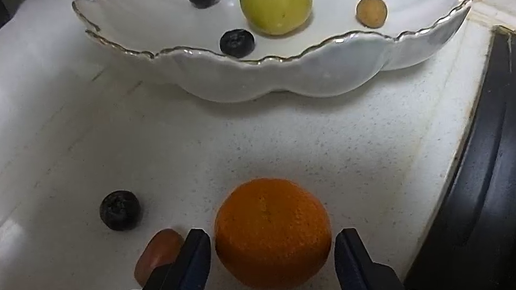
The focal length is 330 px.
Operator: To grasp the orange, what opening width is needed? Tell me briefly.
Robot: The true width of the orange is 42 mm.
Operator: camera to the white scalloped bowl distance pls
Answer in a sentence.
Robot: The scene depth at the white scalloped bowl is 236 mm.
